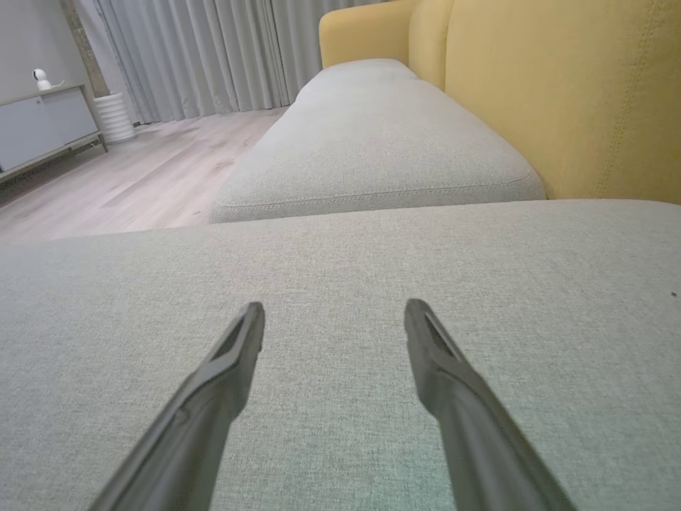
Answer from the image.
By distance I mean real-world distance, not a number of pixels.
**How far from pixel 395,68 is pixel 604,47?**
151.9 cm

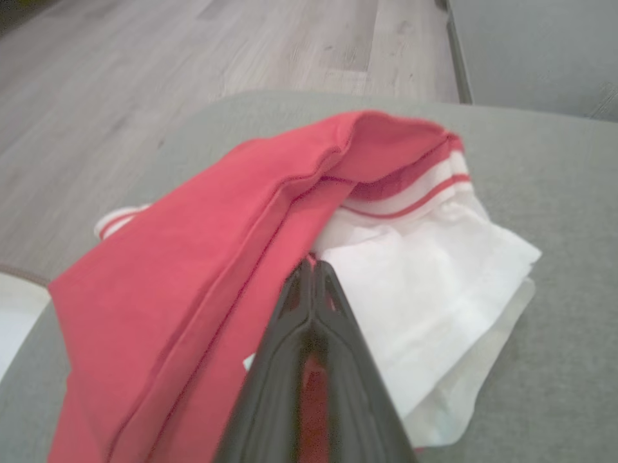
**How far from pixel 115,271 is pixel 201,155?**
14.4 cm

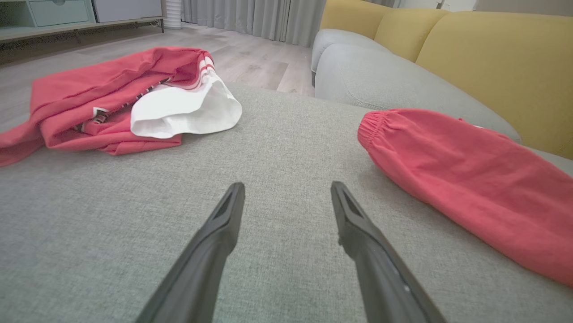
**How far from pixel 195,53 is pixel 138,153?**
13.5 cm

